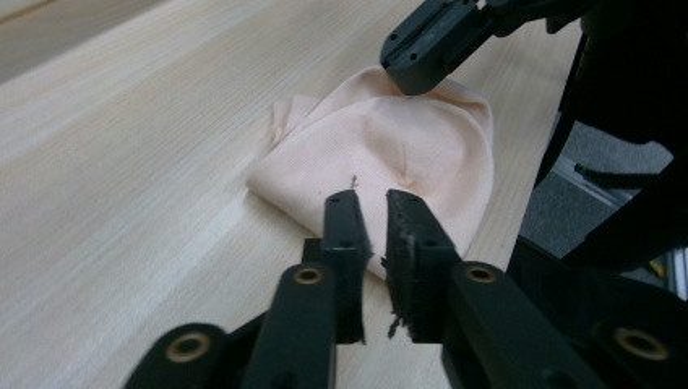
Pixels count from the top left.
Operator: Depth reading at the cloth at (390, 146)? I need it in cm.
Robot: 15.5
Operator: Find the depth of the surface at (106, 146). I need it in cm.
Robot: 14.4
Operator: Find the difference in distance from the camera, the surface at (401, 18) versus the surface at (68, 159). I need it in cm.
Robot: 11.3
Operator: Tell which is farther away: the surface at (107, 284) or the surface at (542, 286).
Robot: surface at (542, 286)
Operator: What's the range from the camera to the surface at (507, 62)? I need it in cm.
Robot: 25.8
